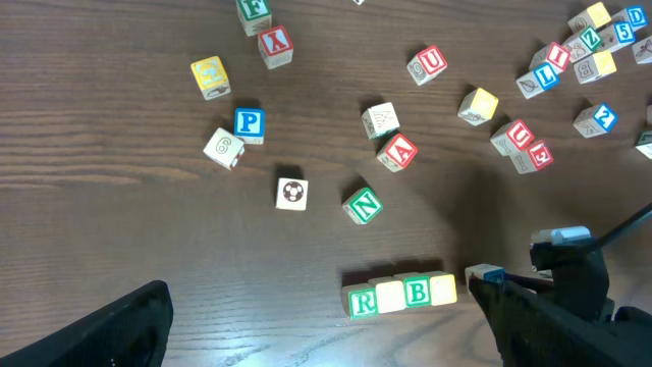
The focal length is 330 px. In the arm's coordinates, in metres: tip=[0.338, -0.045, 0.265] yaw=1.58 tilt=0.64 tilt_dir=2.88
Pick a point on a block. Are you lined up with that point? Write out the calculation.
Block: at (209, 71)
Where the gripper would land if lowered straight down: (276, 253)
Gap right in the image ≈ -0.077 m
Gap up in the image ≈ 0.185 m
Image right, in the arm's axes = (cos(yaw), sin(yaw)) = (cos(1.58), sin(1.58)) = (-0.009, 1.000)
Image up, in the arm's axes = (-sin(yaw), cos(yaw)) = (-1.000, -0.009)
Move = gap right × image right + gap up × image up = -0.077 × (-0.009, 1.000) + 0.185 × (-1.000, -0.009) = (-0.184, -0.079) m
Target = tip + move = (0.338, -0.045) + (-0.184, -0.079) = (0.154, -0.124) m
Distance to move = √((-0.184)² + (-0.079)²) = 0.200 m
Lined up (within 0.02 m)? 0.200 ≥ 0.02, so no
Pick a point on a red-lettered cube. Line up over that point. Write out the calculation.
Red-lettered cube: at (399, 151)
Where the gripper would land if lowered straight down: (276, 253)
Gap right in the image ≈ 0.129 m
Gap up in the image ≈ 0.113 m
Image right, in the arm's axes = (cos(yaw), sin(yaw)) = (cos(1.58), sin(1.58)) = (-0.009, 1.000)
Image up, in the arm's axes = (-sin(yaw), cos(yaw)) = (-1.000, -0.009)
Move = gap right × image right + gap up × image up = 0.129 × (-0.009, 1.000) + 0.113 × (-1.000, -0.009) = (-0.114, 0.128) m
Target = tip + move = (0.338, -0.045) + (-0.114, 0.128) = (0.224, 0.083) m
Distance to move = √((-0.114)² + 0.128²) = 0.171 m
Lined up to begin with (within 0.02 m)? 0.171 ≥ 0.02, so no
